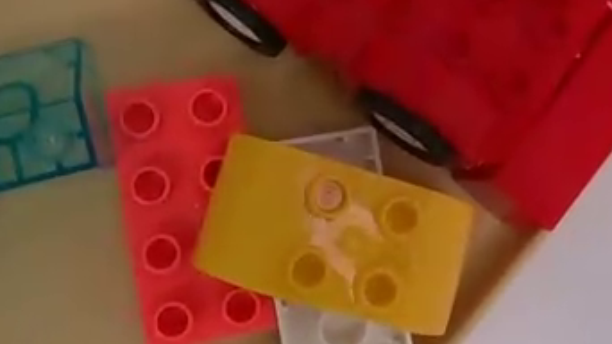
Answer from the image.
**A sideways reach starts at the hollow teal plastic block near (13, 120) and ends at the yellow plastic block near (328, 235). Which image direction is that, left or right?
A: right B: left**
A

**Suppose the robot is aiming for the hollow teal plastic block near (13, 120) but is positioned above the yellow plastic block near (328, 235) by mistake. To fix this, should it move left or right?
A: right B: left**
B

